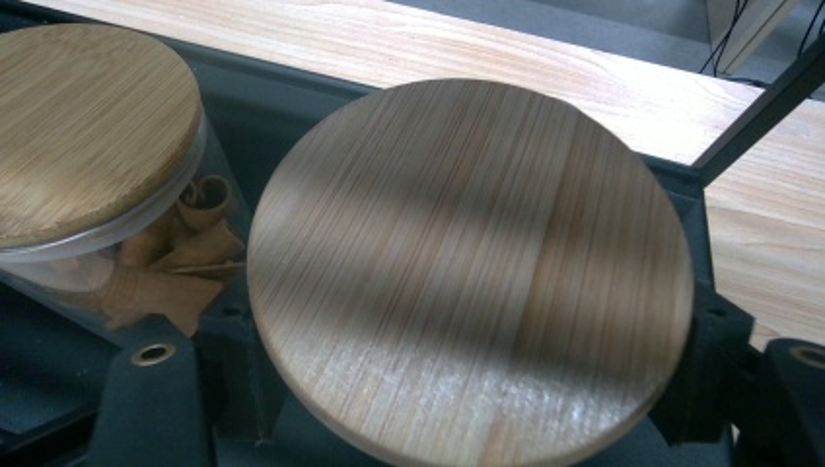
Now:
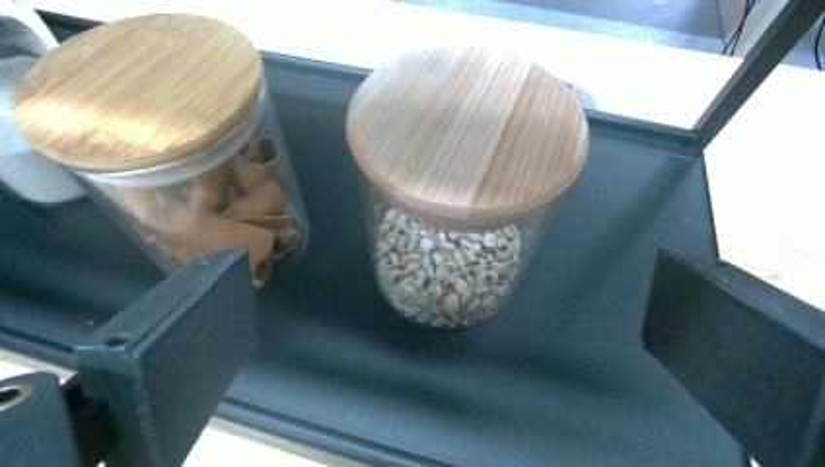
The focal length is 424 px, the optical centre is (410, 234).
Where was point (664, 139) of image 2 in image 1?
[664, 174]
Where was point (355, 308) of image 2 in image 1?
hidden
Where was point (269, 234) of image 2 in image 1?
[216, 285]
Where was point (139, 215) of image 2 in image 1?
[41, 280]
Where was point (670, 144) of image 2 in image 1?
[670, 182]
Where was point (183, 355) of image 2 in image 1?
on the gripper
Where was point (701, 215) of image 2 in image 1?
[700, 264]
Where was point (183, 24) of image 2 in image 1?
[103, 41]
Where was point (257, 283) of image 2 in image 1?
hidden
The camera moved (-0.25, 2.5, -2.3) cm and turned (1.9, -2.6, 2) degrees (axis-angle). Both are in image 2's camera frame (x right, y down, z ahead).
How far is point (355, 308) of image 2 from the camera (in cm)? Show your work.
Same point in image 1: hidden, so can't triangulate
Depth ≈ 17.9 cm
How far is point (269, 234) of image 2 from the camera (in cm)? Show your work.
Same point in image 1: (216, 285)
Lens distortion: small
Corrected for the turn = (216, 285) rotated by (-1.9, 2.6, -2) degrees = (240, 305)
Parallax in y = 305 − 234 = 71 px
Pixels from centre = 305 − 234 = 71 px
Depth = (focal length × move down − pixels from centre × move ahead) ÷ parallax = (424 × 2.5 − 71 × (-2.3)) ÷ 71 = (1060 − (-163.3)) ÷ 71 = 1223.3 ÷ 71 = 17.2 cm
